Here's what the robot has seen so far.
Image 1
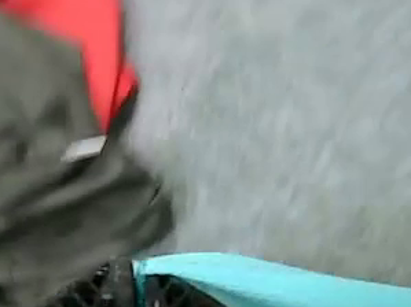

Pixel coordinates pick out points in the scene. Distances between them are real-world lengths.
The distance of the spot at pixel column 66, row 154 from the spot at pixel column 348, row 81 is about 175 millimeters.
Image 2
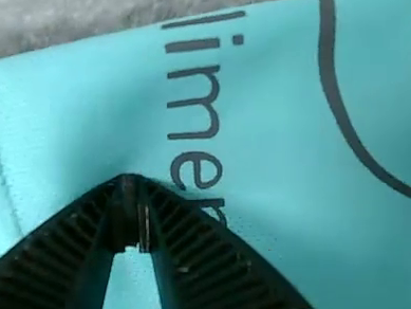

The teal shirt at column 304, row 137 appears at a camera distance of 119 millimeters.
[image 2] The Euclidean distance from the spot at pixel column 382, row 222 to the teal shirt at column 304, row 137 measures 30 millimeters.
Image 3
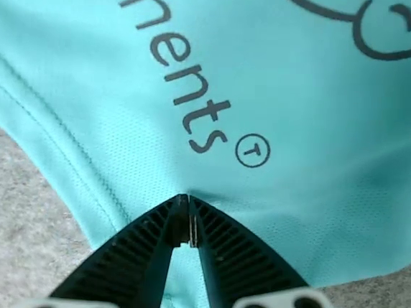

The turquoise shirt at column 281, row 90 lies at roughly 116 millimeters from the camera.
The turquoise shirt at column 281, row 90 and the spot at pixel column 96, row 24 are 66 millimeters apart.
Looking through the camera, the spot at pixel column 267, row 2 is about 104 millimeters away.
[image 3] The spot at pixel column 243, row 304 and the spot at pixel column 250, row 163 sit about 64 millimeters from each other.
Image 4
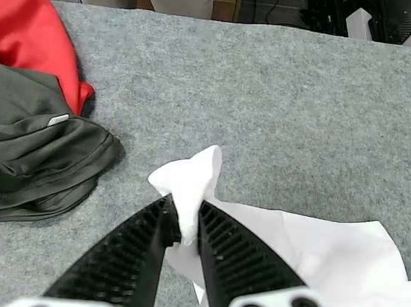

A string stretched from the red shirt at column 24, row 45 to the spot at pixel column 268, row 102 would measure 273 millimeters.
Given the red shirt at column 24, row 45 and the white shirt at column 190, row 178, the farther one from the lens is the red shirt.
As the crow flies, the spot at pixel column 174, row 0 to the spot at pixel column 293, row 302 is 655 millimeters.
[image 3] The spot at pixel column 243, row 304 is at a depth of 73 millimeters.
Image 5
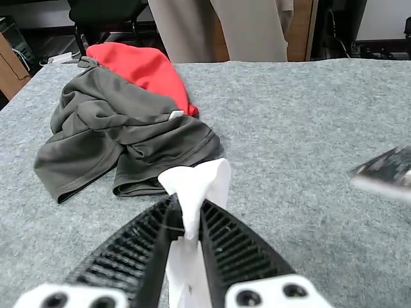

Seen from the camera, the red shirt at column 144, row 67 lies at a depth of 455 millimeters.
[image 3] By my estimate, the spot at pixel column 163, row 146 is 126 millimeters from the camera.
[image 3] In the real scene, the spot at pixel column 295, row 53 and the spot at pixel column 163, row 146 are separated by 58 millimeters, point to point.
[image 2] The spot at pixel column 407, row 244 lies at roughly 129 millimeters from the camera.
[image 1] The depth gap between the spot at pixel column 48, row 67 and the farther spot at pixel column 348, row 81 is 79 millimeters.
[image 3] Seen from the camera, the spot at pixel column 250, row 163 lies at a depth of 129 millimeters.
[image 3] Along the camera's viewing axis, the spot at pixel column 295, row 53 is 111 millimeters out.
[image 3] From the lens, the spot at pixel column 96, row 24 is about 106 millimeters away.
